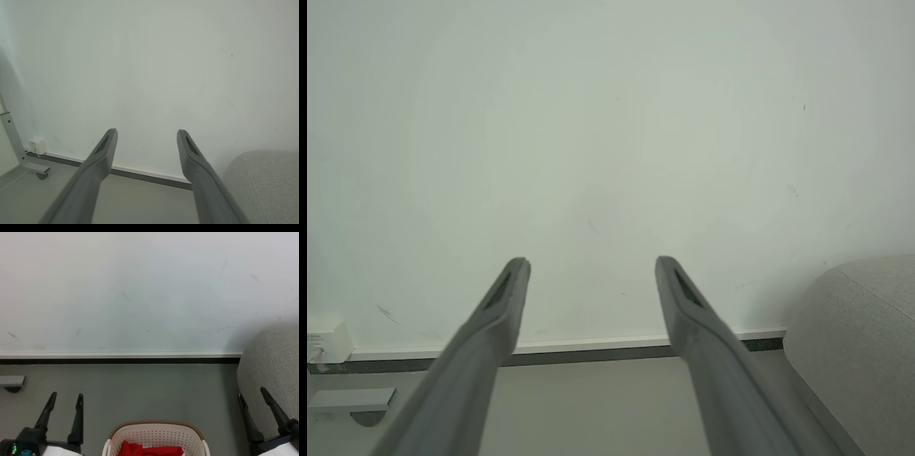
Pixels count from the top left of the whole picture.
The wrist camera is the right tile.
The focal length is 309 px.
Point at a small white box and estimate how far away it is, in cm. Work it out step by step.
Location: (323, 339)
Edges: (315, 316), (334, 362)
Apparent size = sqrt((334 - 315)^2 + (362 - 316)^2) = 50 px
Real size: about 11.3 cm
Distance = focal length * real size / apparent size = 309 * 11.3 / 50 = 69.8 cm
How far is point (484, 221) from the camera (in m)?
0.622
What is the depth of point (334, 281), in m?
0.653
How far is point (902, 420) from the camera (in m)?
0.400
